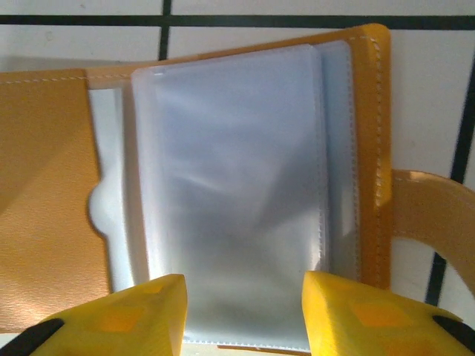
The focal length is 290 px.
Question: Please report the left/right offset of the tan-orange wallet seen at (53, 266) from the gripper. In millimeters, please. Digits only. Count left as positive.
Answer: 81

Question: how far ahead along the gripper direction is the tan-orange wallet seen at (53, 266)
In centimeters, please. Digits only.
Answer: 2.6

